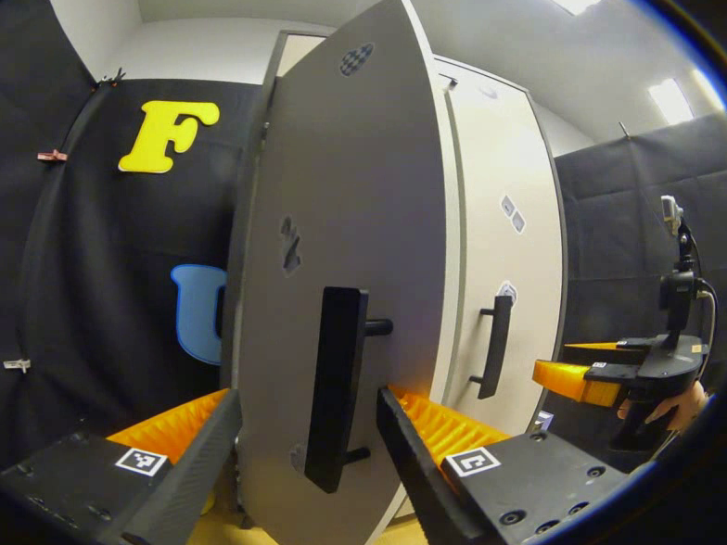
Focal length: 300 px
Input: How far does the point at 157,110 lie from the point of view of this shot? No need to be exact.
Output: Approximately 72 centimetres.
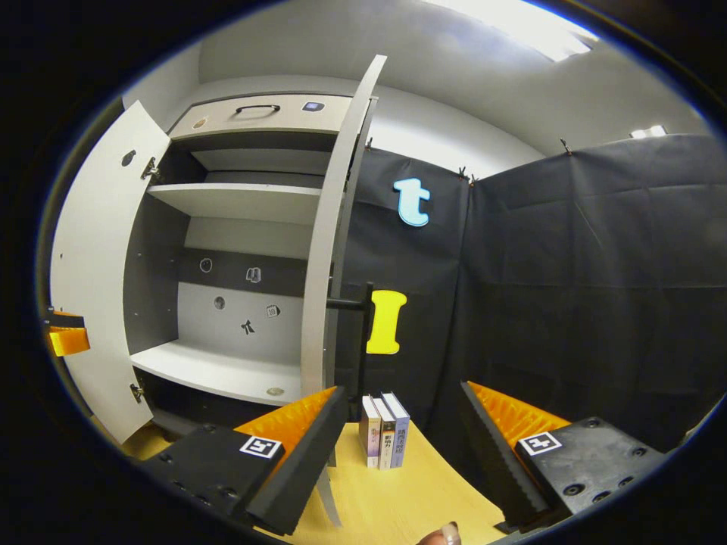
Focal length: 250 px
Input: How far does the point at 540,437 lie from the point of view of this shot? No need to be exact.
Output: Approximately 5 centimetres.
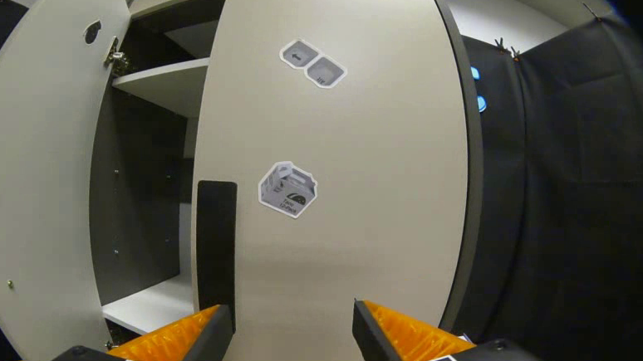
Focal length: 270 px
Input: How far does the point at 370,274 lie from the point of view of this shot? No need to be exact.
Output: Approximately 21 centimetres.
